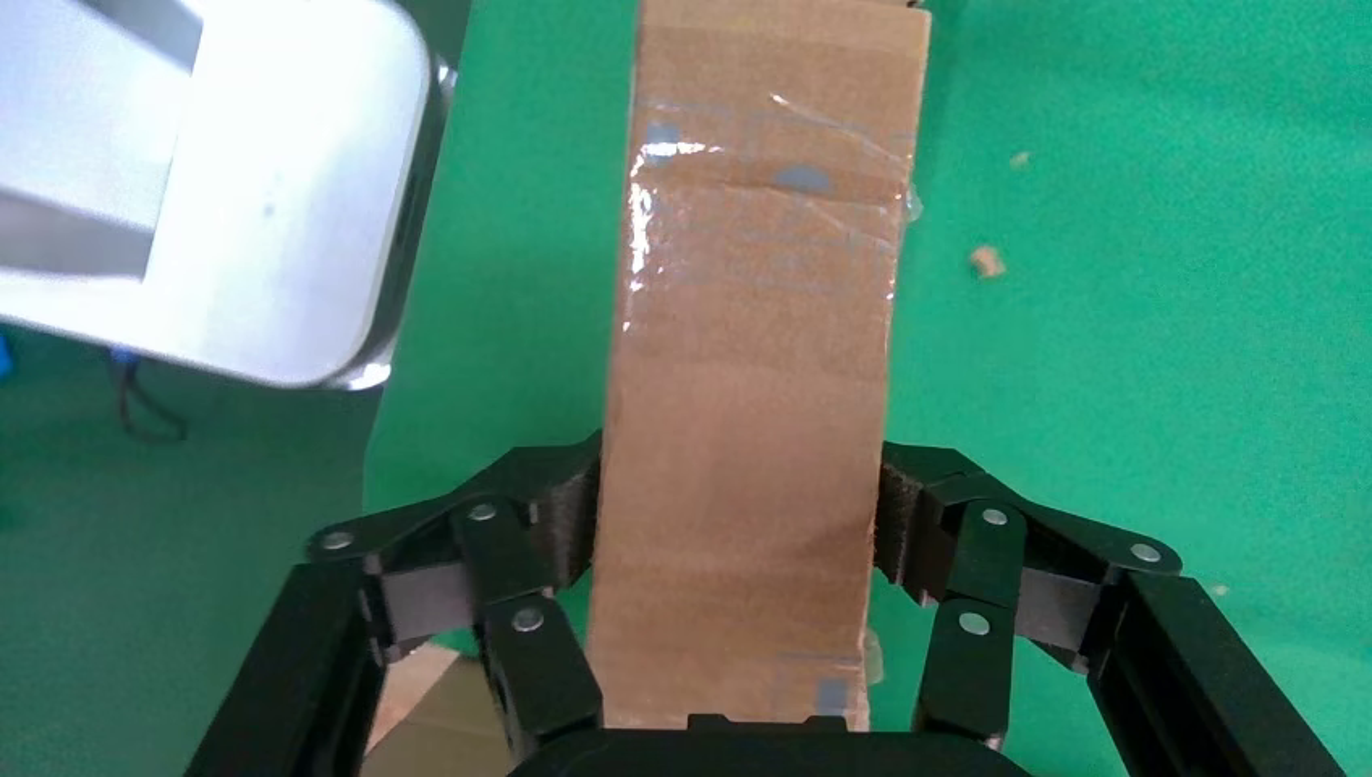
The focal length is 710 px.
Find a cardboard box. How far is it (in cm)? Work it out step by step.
Position in the image: (779, 81)
Edge pixels: (612, 353), (886, 376)
Apparent size = √((886 - 612)² + (376 - 353)²) = 275 px
Real size ≈ 5.0 cm
Distance = focal length × real size / apparent size = 710 × 5.0 / 275 = 12.9 cm
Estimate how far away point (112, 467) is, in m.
1.220
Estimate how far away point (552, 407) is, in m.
0.391
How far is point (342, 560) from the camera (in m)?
0.101
